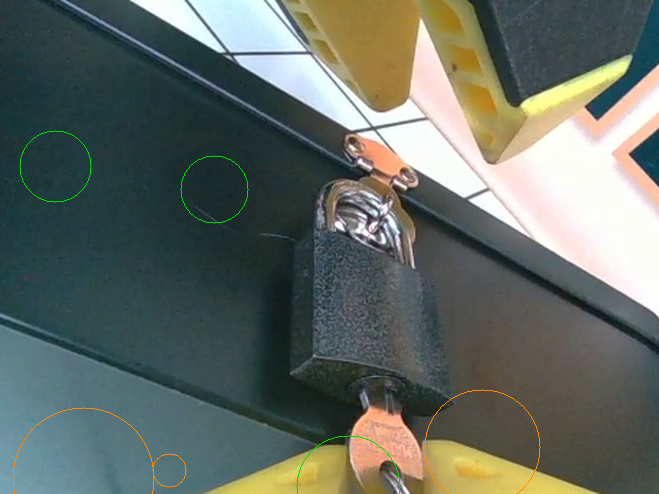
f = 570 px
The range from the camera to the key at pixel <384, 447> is 9.2 cm.
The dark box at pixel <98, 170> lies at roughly 11.1 cm from the camera.
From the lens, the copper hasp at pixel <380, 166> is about 15.4 cm away.
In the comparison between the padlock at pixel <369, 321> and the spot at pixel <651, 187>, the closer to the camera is the padlock at pixel <369, 321>.
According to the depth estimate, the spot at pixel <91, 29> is 13.2 cm from the camera.
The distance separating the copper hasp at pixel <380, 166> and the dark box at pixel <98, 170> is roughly 7.2 cm.
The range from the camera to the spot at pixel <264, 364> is 10.4 cm.
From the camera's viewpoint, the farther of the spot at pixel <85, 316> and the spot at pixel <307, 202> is the spot at pixel <307, 202>.
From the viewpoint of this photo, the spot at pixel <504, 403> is 12.9 cm away.
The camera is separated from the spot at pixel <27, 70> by 11.6 cm.
